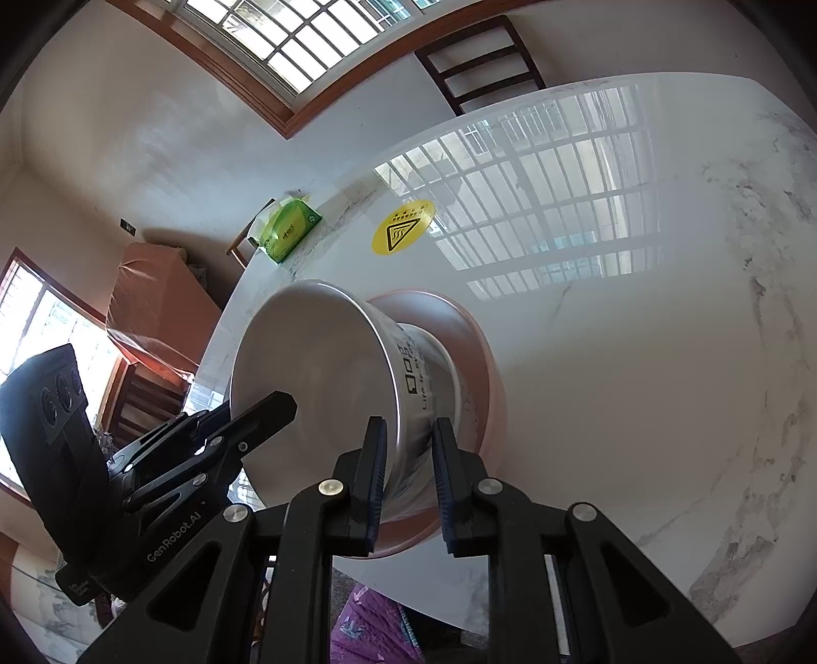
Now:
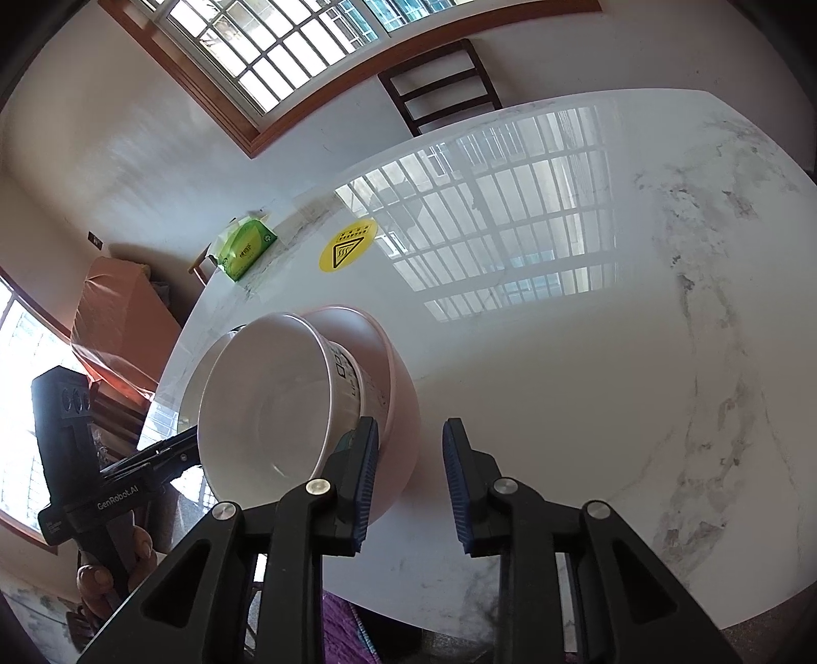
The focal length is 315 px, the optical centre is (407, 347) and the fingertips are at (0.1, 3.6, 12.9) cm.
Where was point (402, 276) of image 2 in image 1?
[444, 254]
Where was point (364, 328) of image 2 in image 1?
[451, 315]
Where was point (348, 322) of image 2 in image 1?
[432, 308]
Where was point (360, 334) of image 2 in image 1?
[447, 320]
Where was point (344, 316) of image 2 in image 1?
[425, 302]
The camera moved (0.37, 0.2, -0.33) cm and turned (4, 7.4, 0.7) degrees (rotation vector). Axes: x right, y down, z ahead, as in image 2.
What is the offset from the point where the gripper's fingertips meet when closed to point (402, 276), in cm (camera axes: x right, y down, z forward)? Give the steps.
Match in image 1: (444, 254)
Lens distortion: small
With the camera's turn undone = (444, 254) rotated by (-4, -7.4, -0.7) degrees = (402, 278)
Parallax in y = 278 − 276 = 2 px, too small to triangulate
Estimated depth ≈ 30.8 cm
Right of the camera ≈ -0.5 cm
Down from the camera ≈ -7.1 cm
From the fingertips = (right, down, depth) − fingertips = (-0.5, -7.1, 30.8) − (0.1, 3.6, 12.9) = (-0.6, -10.7, 17.9) cm
Between the fingers? no
